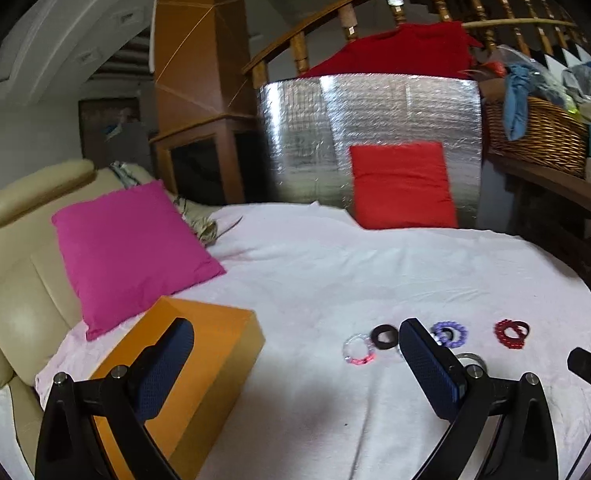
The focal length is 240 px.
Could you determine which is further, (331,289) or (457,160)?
(457,160)

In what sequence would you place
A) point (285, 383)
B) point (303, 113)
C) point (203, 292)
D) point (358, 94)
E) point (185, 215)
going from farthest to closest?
point (303, 113) > point (358, 94) > point (185, 215) > point (203, 292) > point (285, 383)

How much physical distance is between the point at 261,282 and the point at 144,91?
224.46 inches

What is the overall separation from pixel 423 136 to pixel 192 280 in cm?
100.9

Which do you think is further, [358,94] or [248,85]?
[248,85]

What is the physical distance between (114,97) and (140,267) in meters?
5.237

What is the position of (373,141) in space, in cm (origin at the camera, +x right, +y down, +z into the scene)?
(33.3, -42.3, 93.5)

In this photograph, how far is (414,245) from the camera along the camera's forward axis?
576 mm

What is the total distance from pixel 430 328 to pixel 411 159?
75.1 centimetres

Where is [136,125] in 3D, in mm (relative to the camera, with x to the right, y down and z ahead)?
(-3025, -2227, 3484)

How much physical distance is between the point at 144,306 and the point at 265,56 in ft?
3.787

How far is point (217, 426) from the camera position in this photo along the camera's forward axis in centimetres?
19.7

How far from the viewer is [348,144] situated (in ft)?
3.187

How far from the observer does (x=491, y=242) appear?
0.533 meters

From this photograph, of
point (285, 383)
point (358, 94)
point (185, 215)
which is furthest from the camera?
point (358, 94)

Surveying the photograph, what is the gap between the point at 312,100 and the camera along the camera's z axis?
3.035 ft

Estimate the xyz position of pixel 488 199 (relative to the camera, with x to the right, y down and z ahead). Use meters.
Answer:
(0.914, -0.205, 0.862)

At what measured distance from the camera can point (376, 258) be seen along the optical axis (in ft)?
1.784

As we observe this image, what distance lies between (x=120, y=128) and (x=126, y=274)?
178.03 inches

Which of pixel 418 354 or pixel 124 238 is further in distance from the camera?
pixel 124 238

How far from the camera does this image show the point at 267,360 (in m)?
0.305

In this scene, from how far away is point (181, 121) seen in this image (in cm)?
87.7

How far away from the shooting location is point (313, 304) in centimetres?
41.4
